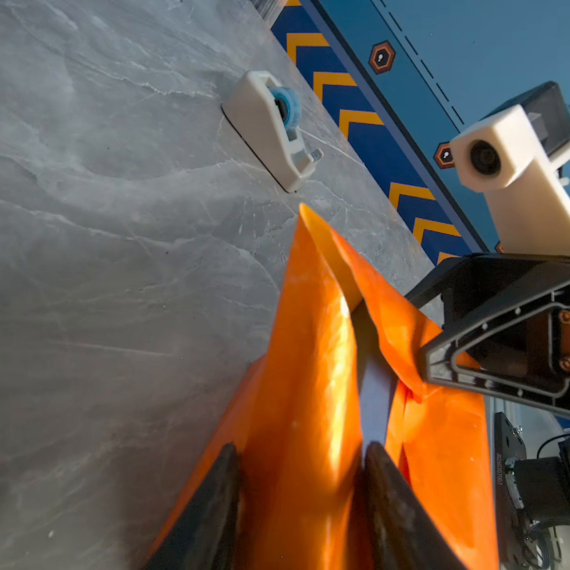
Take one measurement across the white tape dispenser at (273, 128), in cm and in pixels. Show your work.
Actual span ≈ 6.9 cm
Opposite edges: (249, 148), (301, 107)
Span in the image = sqrt((301 - 249)^2 + (148 - 107)^2) = 66 px
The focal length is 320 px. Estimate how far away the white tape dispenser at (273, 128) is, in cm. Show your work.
Distance from the camera = focal length * actual span / span in the image = 320 * 6.9 / 66 = 33.5 cm
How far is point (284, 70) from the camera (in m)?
0.52
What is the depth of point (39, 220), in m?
0.18
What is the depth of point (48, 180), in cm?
19.8
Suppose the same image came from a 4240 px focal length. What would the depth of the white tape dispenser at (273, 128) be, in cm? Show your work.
Distance from the camera = focal length * actual span / span in the image = 4240 * 6.9 / 66 = 443.3 cm
